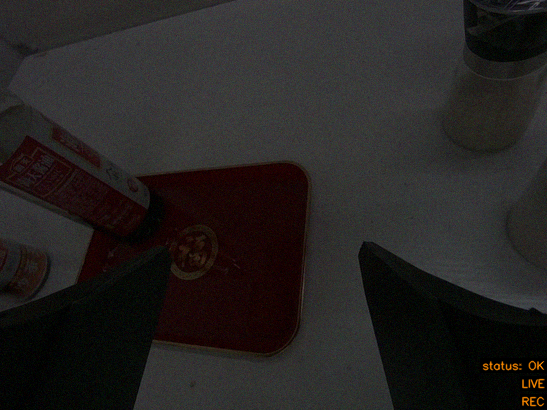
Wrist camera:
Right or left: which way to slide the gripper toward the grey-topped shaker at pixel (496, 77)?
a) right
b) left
a)
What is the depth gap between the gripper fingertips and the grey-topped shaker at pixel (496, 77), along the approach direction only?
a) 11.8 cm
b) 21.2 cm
a)
